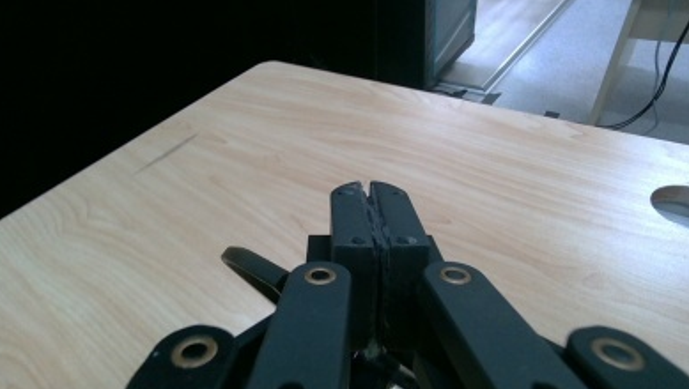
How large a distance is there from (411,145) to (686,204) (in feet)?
0.732

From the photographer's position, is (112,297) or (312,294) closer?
(312,294)

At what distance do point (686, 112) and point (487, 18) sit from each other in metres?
1.184

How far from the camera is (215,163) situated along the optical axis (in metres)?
0.418

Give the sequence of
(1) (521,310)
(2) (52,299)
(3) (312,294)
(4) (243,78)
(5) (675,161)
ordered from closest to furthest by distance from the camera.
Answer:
(3) (312,294) < (1) (521,310) < (2) (52,299) < (5) (675,161) < (4) (243,78)

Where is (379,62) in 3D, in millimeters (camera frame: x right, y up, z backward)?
(129, 483, -1410)

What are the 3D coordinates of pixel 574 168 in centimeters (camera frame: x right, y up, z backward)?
(20.2, 2.3, -34.1)

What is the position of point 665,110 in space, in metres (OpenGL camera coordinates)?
(1.076, 0.283, -1.313)

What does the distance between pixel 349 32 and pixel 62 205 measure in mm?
1083

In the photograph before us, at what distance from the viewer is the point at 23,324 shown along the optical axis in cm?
29.3

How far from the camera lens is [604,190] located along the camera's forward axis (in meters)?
0.319

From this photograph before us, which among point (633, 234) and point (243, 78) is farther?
point (243, 78)

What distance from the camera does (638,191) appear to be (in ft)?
1.028

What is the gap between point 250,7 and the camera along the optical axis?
115.0 centimetres

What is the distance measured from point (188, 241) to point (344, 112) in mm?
232

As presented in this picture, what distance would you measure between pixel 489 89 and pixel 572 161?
1415 millimetres

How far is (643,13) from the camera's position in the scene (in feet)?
3.633

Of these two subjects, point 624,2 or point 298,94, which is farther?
point 624,2

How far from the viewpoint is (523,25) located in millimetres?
2050

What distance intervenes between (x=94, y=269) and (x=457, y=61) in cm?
183.7

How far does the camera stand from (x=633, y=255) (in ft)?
0.892

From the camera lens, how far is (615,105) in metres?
1.384

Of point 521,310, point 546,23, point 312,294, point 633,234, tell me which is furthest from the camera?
point 546,23
